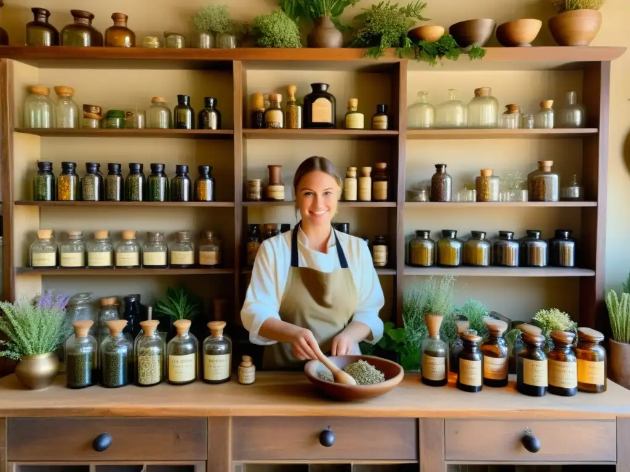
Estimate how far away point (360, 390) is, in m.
1.453
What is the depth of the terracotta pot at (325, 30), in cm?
198.1
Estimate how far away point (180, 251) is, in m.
2.059
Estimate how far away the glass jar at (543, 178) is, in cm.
203.5
